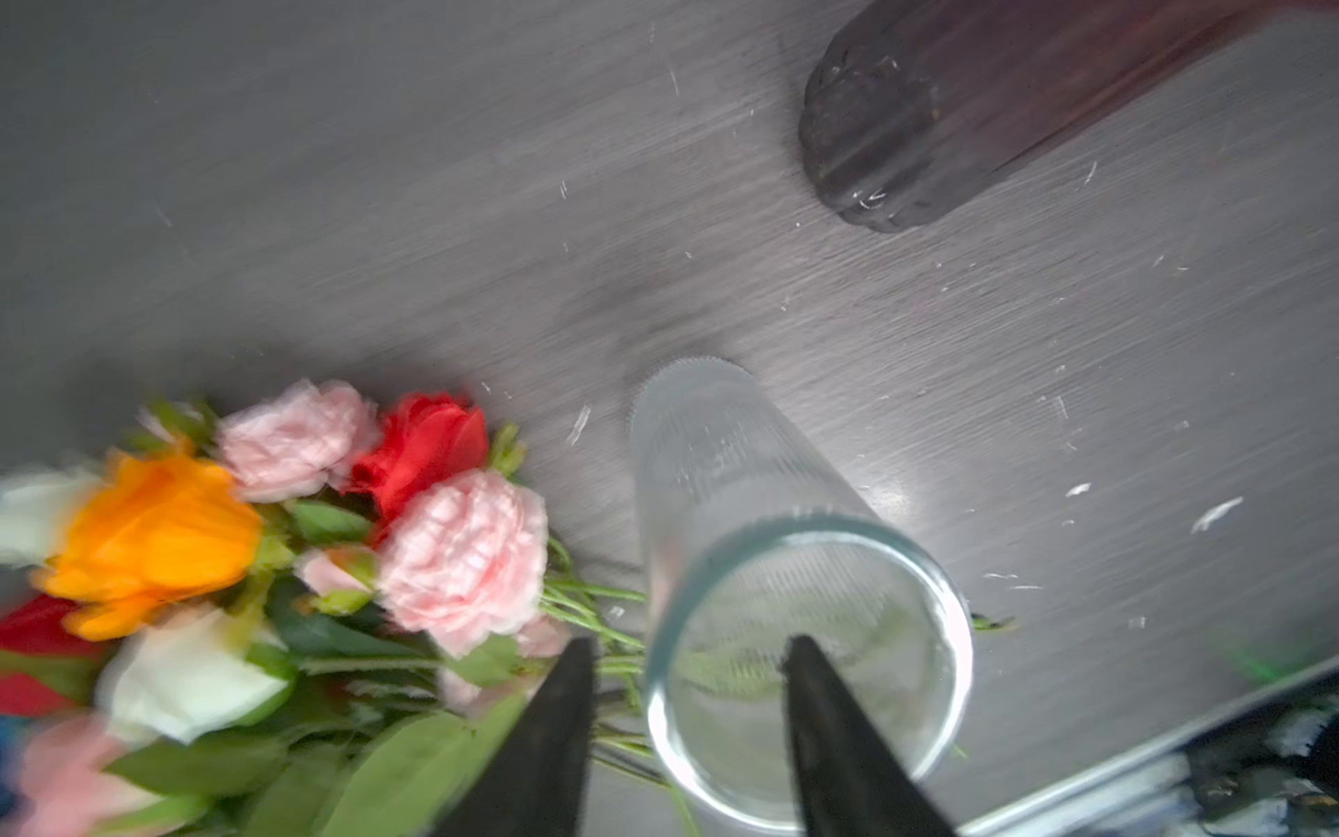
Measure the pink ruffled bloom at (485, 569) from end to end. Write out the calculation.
Real size ≈ 7.3 cm
Edges: (397, 519), (538, 600)
Size in the image = √((538 − 397)² + (600 − 519)²) = 163 px
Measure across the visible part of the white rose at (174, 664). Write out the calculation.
Real size ≈ 4.8 cm
Edges: (151, 626), (213, 729)
Size in the image = √((213 − 151)² + (729 − 626)²) = 120 px
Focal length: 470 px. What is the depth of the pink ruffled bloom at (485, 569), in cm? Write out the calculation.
Distance from the camera = focal length × real size / size in the image = 470 × 7.3 / 163 = 21.0 cm
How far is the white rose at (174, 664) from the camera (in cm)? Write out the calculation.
Distance from the camera = focal length × real size / size in the image = 470 × 4.8 / 120 = 18.8 cm
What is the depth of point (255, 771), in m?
0.216
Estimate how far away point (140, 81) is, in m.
0.229
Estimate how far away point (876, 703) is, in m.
0.099
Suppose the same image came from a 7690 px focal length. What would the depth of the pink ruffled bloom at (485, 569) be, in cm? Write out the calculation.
Distance from the camera = focal length × real size / size in the image = 7690 × 7.3 / 163 = 344.4 cm
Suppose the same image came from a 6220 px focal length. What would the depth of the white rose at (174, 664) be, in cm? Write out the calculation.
Distance from the camera = focal length × real size / size in the image = 6220 × 4.8 / 120 = 248.8 cm
